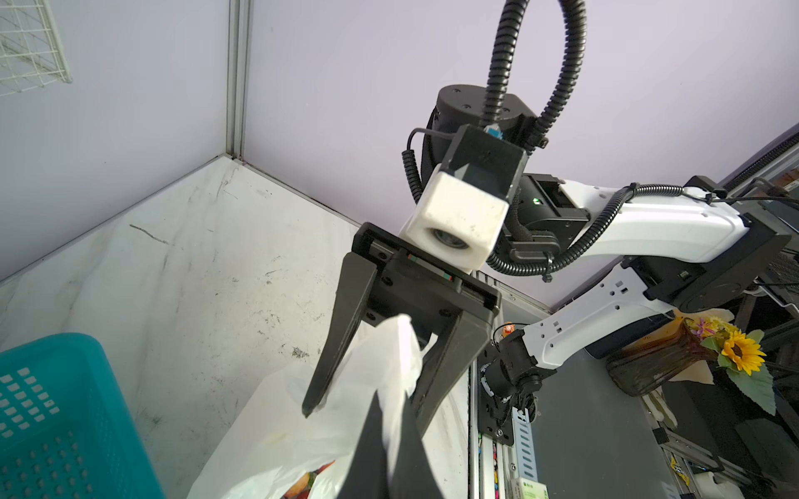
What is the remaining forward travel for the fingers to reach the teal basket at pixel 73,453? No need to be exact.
It's 12 centimeters.
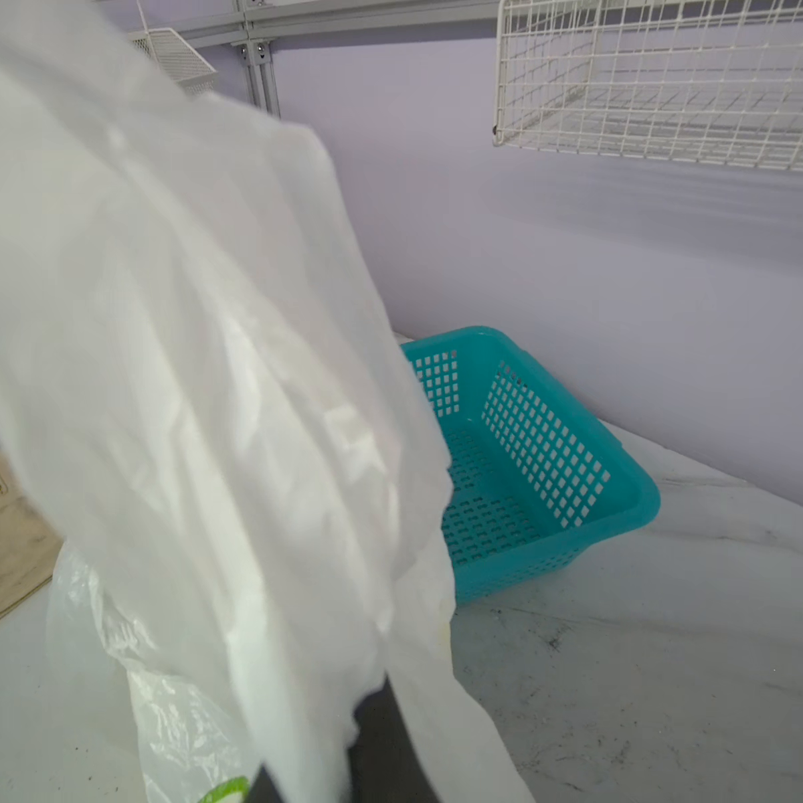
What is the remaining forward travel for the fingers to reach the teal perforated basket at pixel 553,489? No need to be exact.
It's 28 centimeters.
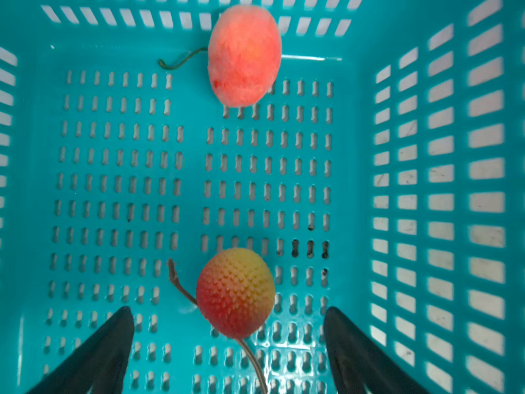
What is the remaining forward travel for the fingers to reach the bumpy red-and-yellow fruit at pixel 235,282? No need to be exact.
It's 1 centimeter.
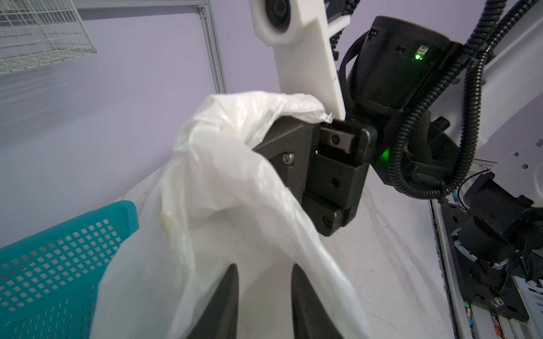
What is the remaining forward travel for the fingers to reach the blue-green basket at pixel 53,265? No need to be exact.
It's 15 centimeters.
